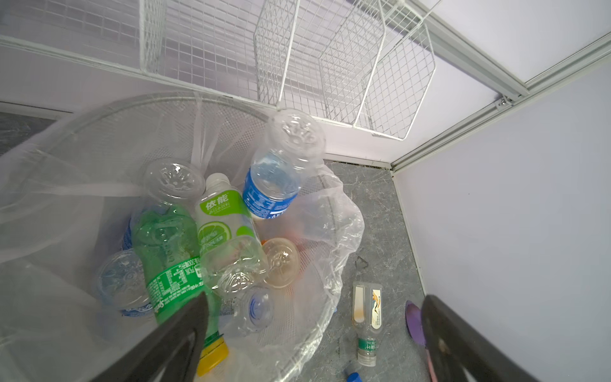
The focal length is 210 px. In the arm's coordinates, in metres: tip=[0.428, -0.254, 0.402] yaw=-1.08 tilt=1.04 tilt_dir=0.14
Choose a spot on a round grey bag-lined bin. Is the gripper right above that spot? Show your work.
Round grey bag-lined bin: pixel (71, 177)
Spot straight below the gripper: (202, 307)
Error right in the image: about -0.143 m
Error up in the image: about 0.088 m
Image right, in the arm's axes = (cos(yaw), sin(yaw)) = (cos(-1.08), sin(-1.08)) = (0.471, -0.882)
Image up, in the arm's axes = (-sin(yaw), cos(yaw)) = (0.882, 0.471)
Move = error right * image right + error up * image up = -0.143 * (0.471, -0.882) + 0.088 * (0.882, 0.471) = (0.010, 0.168) m
Goal = tip + move = (0.428, -0.254) + (0.010, 0.168) = (0.438, -0.086) m
Distance to move = sqrt(0.010^2 + 0.168^2) = 0.168 m
Lined up (within 0.02 m)? 0.168 >= 0.02, so no
